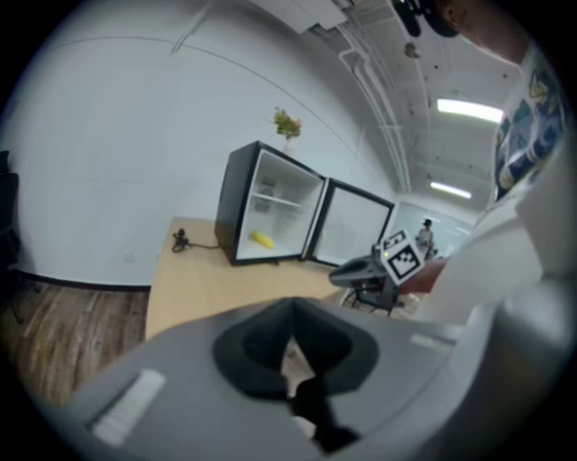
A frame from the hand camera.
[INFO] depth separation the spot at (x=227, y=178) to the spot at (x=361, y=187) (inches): 74.8
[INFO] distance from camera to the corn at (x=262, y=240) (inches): 26.7
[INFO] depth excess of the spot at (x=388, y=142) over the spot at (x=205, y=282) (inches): 66.6
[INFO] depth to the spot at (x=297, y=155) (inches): 53.2
